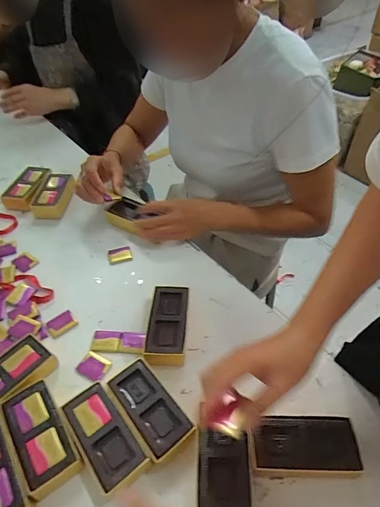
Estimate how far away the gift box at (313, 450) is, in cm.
39.6
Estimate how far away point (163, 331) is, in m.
0.496
